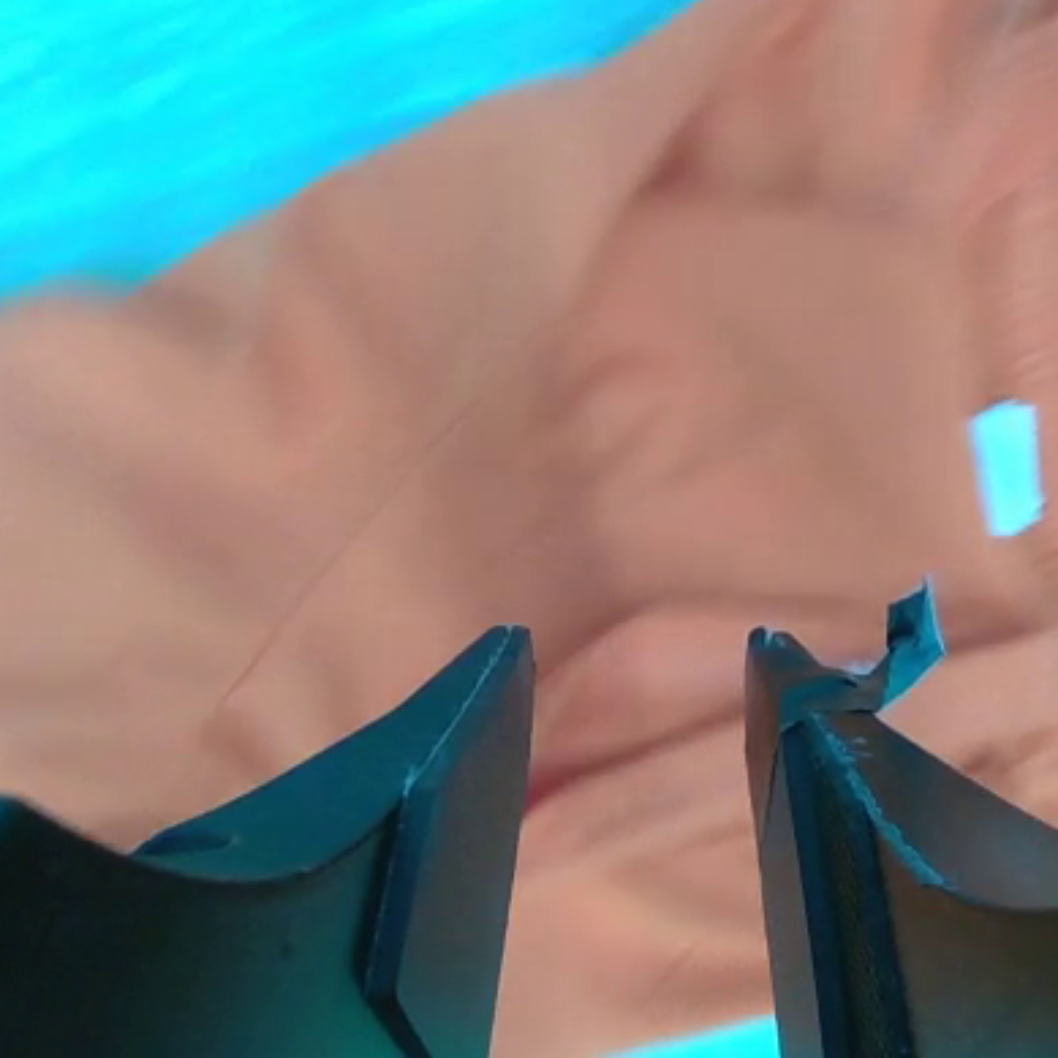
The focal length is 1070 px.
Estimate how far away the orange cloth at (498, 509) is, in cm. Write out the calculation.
Real size: about 22.0 cm
Edges: (389, 149), (659, 1037)
Apparent size = sqrt((659 - 389)^2 + (1037 - 149)^2) = 928 px
Distance = focal length * real size / apparent size = 1070 * 22.0 / 928 = 25.4 cm
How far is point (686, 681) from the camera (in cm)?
24.7
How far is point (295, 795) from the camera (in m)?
0.086
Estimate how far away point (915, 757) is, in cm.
10.1
